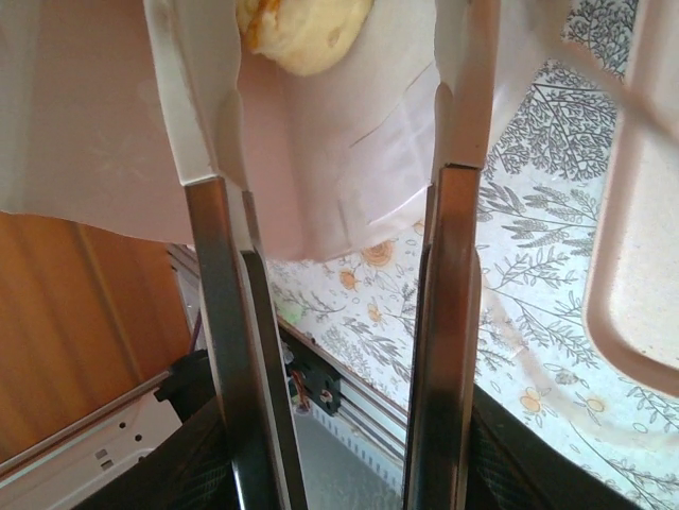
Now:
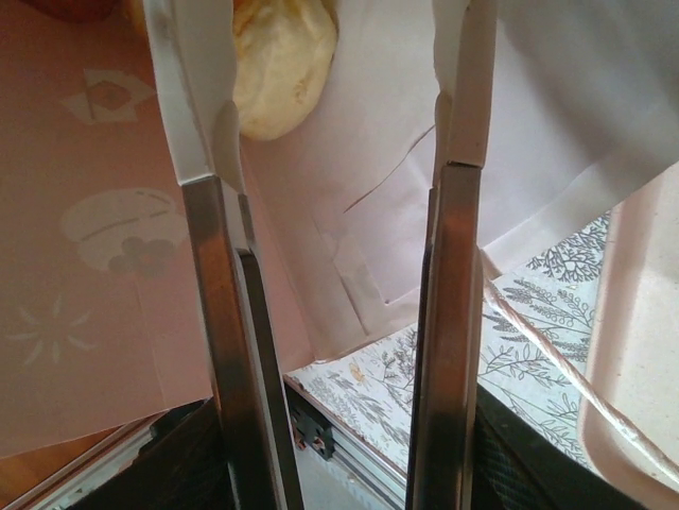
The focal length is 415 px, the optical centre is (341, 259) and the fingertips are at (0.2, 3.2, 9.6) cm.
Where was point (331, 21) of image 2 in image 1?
out of view
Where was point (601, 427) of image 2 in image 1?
[602, 315]
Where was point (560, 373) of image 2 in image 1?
[568, 271]
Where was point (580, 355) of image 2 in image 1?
[587, 249]
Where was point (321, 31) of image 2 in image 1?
out of view
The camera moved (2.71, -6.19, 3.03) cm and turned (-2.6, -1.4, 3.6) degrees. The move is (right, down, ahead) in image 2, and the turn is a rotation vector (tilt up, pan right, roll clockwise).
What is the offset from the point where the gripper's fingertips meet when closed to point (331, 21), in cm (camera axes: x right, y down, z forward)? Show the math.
Same point in image 1: out of view, so can't triangulate
Estimated depth ≈ 17.2 cm
Right of the camera = (x − centre x) × depth / focal length = (331 − 341) × 17.2 / 415 = -0.4 cm
Down from the camera = (y − centre y) × depth / focal length = (21 − 259) × 17.2 / 415 = -9.9 cm
From the fingertips = (right, down, depth) − fingertips = (-0.4, -9.9, 17.2) − (0.2, 3.2, 9.6) = (-0.6, -13.1, 7.6) cm
Would the fingertips close on that exact spot? no
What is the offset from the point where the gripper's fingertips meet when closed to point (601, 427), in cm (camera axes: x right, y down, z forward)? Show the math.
Same point in image 1: (602, 315)
Lens distortion: small
With the camera's turn undone = (602, 315) rotated by (2.6, 1.4, -3.6) degrees = (618, 280)
Parallax in y = 280 − 427 = -147 px
Pixels from centre = 280 − 259 = 21 px
Depth = (focal length × move down − pixels from centre × move ahead) / parallax = (415 × (-6.19) − 21 × 3.03) / (-147) = (-2568.85 − 63.63) / (-147) = -2632.48 / (-147) = 17.9 cm
Right of the camera ≈ 11.4 cm
Down from the camera ≈ 7.4 cm
From the fingertips = (right, down, depth) − fingertips = (11.4, 7.4, 17.9) − (0.2, 3.2, 9.6) = (11.2, 4.2, 8.3) cm
Would the fingertips close on that exact spot? no
